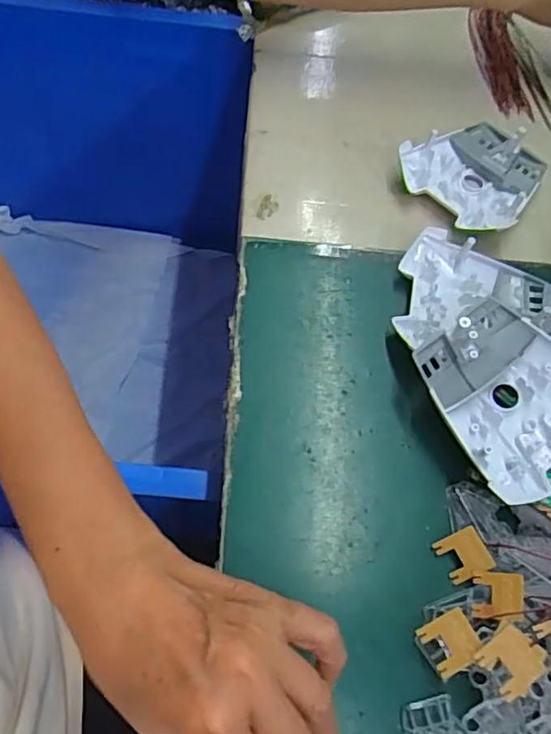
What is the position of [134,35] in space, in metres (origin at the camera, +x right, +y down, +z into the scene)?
(-0.143, -0.336, 0.598)

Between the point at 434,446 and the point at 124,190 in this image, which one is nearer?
the point at 434,446

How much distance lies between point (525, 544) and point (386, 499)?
0.078 metres

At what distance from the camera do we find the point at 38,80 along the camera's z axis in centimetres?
68.0

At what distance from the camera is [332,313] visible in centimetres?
41.1

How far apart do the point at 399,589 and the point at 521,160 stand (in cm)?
34.7

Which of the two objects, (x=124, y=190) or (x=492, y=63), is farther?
(x=124, y=190)

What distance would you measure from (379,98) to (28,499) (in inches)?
17.25

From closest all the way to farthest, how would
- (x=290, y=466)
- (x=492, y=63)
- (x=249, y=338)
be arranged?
(x=290, y=466) → (x=249, y=338) → (x=492, y=63)

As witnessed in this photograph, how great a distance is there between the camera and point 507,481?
344 mm

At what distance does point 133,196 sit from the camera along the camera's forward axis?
0.835 metres

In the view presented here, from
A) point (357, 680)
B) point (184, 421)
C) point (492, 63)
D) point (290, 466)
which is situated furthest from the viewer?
point (184, 421)

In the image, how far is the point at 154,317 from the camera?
82.9 cm

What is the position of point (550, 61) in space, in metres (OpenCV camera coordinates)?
(0.254, -0.283, 0.551)

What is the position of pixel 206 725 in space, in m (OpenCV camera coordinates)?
(-0.026, 0.134, 0.222)

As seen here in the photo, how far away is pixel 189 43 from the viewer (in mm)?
597

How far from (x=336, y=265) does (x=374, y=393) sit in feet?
0.338

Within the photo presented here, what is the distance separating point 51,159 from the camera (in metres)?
0.790

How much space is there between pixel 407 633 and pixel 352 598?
0.034 meters

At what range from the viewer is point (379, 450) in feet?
1.217

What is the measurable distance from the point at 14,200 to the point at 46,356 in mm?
663

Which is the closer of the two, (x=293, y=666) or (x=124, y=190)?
(x=293, y=666)

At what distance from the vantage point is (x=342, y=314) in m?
0.413
